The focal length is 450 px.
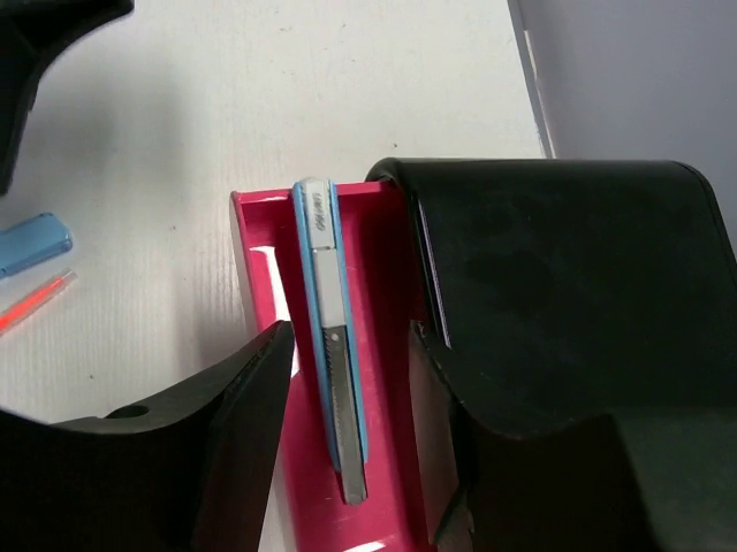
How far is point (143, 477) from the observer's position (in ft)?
0.173

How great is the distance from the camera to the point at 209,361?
314mm

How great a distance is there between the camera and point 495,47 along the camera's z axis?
0.474 metres

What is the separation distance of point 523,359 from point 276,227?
0.384 feet

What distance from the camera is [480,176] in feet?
0.659

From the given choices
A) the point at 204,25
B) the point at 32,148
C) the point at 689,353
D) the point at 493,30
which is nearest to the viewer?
the point at 689,353

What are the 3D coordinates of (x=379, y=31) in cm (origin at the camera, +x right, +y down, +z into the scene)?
(1.0, -24.1, 42.8)

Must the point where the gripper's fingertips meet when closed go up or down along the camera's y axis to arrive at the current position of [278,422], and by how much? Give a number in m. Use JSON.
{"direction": "down", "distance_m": 0.023}

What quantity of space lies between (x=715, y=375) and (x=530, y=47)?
410mm

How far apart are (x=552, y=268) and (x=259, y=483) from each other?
0.151m

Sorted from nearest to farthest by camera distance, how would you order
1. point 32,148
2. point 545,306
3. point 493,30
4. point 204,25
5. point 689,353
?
point 545,306 < point 689,353 < point 32,148 < point 204,25 < point 493,30

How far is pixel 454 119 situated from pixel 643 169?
0.749 feet

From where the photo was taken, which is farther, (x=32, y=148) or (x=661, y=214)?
(x=32, y=148)

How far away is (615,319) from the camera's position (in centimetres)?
20.4

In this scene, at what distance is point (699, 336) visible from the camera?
22.0 cm

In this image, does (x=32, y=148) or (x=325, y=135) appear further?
(x=325, y=135)

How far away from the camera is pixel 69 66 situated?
0.326 metres

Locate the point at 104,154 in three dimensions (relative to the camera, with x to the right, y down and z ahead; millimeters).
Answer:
(-190, -92, 320)

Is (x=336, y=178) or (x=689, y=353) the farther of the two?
(x=336, y=178)

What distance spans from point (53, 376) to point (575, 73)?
50.8 centimetres

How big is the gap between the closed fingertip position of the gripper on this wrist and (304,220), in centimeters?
5.1

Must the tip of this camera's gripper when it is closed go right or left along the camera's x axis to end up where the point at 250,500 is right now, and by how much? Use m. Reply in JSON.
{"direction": "left", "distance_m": 0.020}

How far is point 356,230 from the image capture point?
217mm

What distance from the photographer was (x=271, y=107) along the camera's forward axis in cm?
37.3

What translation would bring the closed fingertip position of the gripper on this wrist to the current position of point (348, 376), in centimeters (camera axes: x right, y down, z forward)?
(-0.2, 2.0, 2.8)

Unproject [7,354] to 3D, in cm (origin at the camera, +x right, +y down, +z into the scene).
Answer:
(-22.3, 4.4, 27.5)

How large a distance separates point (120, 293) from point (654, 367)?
12.51 inches
